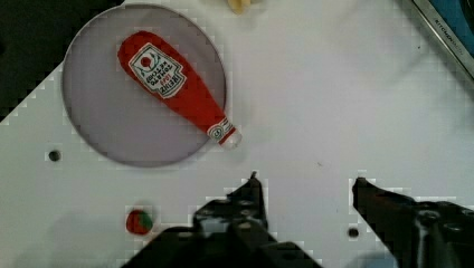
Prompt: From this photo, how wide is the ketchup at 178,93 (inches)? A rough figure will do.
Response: Something like 2 in.

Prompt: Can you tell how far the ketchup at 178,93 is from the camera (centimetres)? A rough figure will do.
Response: 47 cm, roughly.

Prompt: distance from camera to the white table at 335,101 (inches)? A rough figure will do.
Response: Its depth is about 21 in.

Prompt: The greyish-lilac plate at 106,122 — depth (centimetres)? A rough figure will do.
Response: 52 cm, roughly.

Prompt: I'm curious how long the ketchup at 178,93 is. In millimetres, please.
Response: My estimate is 207 mm.

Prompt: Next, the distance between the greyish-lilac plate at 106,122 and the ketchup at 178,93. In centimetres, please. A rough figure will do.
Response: Roughly 13 cm in a straight line.

